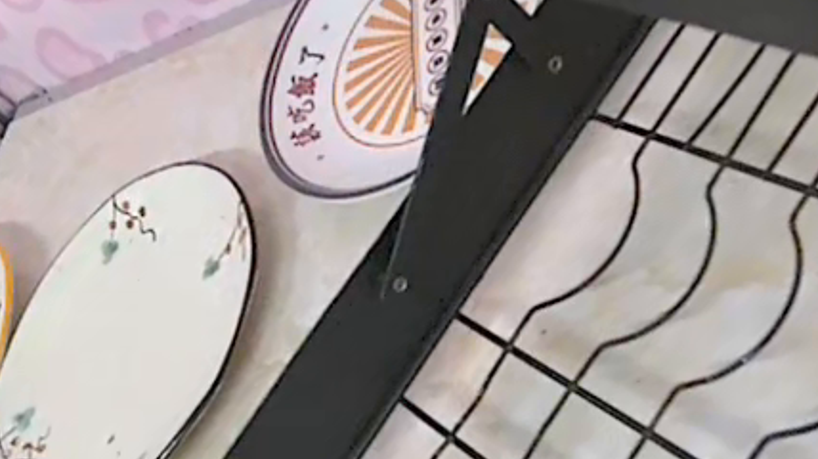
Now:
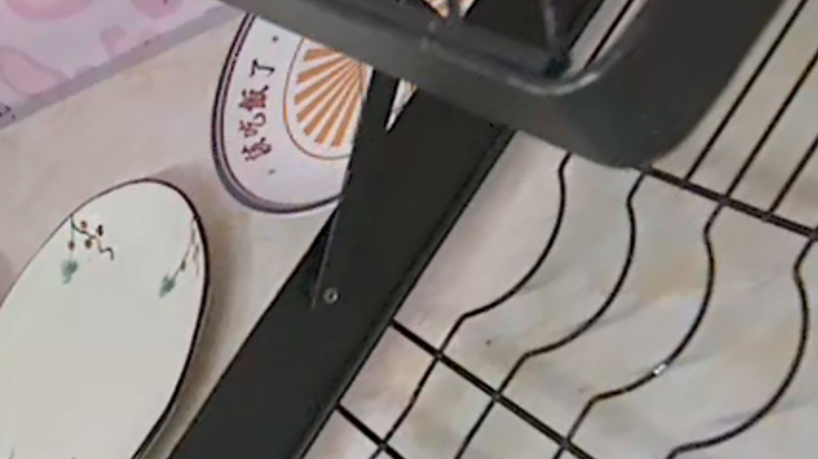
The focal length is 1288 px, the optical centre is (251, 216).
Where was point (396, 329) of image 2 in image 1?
[462, 322]
